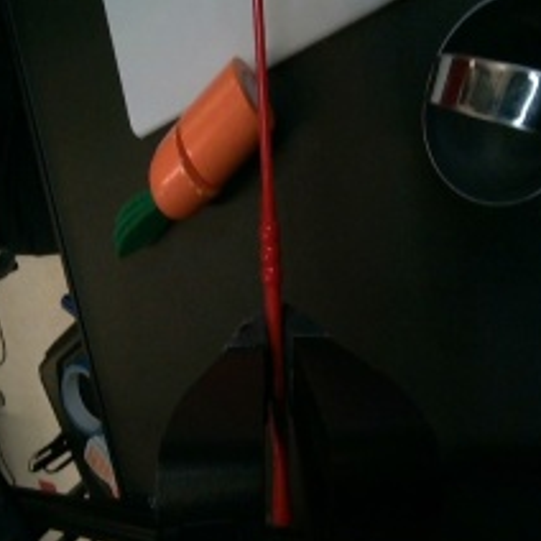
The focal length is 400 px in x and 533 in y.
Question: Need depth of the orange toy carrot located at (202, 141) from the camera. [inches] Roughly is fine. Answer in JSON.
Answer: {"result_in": 8}

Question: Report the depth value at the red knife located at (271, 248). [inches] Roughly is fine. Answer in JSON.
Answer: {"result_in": 4}

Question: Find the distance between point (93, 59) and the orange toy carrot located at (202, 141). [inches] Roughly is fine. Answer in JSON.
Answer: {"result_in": 5}

